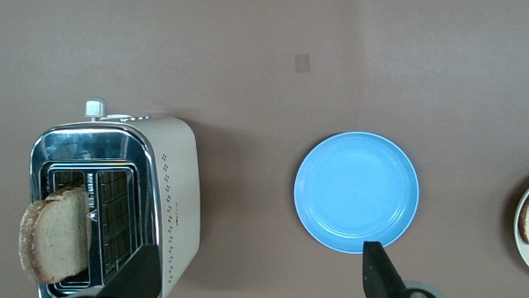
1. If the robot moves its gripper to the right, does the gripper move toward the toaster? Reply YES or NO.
NO
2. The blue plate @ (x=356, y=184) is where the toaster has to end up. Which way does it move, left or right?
right
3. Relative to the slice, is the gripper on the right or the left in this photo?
right
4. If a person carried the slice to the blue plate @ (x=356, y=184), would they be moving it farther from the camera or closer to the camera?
farther
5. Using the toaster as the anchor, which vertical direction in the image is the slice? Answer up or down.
down
